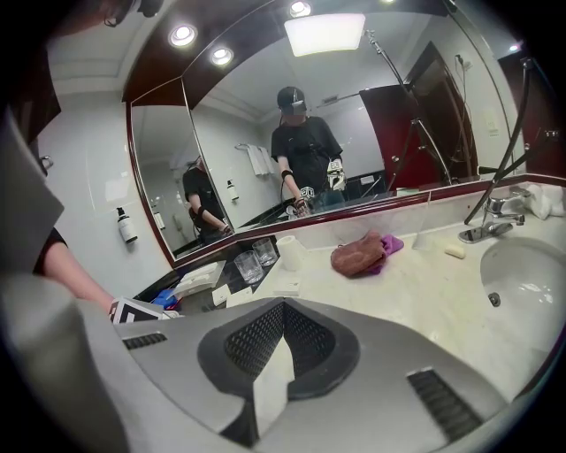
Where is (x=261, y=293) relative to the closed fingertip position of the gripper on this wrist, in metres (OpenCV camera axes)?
(-0.061, 0.138, 0.268)

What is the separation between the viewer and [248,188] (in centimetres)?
128.3

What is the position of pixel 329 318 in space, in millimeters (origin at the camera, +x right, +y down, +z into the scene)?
(26, 51, 66)

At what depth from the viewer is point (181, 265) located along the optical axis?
59.2 cm

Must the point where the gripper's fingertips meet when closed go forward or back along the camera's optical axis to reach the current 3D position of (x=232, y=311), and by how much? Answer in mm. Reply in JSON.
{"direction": "back", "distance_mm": 33}

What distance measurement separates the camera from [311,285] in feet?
1.115

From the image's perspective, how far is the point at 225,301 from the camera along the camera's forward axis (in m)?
0.382

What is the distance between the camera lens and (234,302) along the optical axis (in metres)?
0.349

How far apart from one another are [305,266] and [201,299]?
1.351ft

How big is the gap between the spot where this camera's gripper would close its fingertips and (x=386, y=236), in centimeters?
33.3

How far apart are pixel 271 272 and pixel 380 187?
2555 mm

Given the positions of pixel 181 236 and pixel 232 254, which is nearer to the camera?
pixel 232 254

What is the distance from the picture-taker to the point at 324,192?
1.013 m

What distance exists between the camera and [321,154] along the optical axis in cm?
93.8

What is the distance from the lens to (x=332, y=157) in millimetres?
936

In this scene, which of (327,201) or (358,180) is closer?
(327,201)

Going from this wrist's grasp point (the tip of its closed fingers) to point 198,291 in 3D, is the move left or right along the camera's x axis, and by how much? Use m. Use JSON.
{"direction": "left", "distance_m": 0.352}

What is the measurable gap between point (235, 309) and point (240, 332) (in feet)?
0.079

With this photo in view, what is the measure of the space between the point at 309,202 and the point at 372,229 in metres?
0.708

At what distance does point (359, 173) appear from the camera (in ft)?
6.816

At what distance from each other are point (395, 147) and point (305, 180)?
46.74 inches

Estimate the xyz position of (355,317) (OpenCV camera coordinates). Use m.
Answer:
(0.042, 0.051, 0.064)

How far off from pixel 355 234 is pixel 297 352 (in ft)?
1.387

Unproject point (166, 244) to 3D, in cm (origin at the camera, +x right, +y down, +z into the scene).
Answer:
(-61.0, 7.8, 55.9)

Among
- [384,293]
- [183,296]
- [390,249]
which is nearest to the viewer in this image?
[384,293]

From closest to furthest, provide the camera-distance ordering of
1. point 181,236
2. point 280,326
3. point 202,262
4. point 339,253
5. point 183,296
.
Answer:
point 280,326 < point 339,253 < point 183,296 < point 202,262 < point 181,236

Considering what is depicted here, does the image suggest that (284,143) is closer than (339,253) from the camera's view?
No
